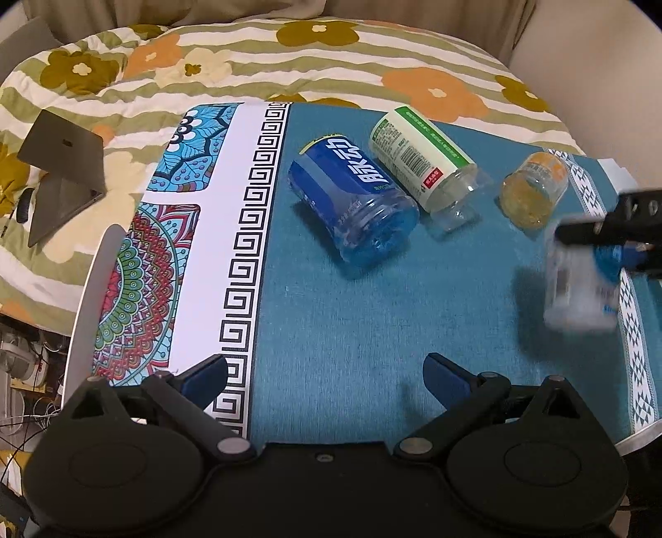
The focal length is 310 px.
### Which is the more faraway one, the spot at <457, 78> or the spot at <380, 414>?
the spot at <457, 78>

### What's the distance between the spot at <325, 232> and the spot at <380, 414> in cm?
approx. 14.5 cm

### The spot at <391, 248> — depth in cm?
approx. 23.3 cm

